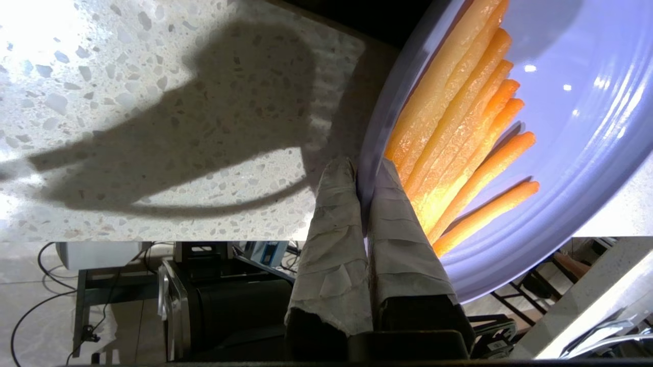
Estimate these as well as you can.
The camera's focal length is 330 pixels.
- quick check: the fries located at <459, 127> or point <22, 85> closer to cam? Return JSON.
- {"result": "point <22, 85>"}
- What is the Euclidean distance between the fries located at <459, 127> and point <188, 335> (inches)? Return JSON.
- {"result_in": 14.0}
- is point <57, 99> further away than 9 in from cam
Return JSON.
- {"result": false}
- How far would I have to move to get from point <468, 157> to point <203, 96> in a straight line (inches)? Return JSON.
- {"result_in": 5.0}
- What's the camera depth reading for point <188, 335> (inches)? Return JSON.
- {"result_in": 14.3}
